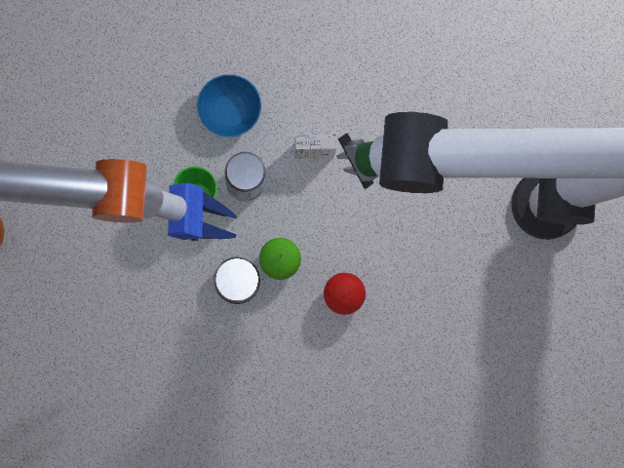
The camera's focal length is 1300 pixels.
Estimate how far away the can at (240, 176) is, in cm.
233.3
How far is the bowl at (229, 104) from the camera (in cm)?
243.5
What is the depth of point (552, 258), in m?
2.459
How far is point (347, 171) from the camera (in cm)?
224.9
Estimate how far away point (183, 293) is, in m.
2.418
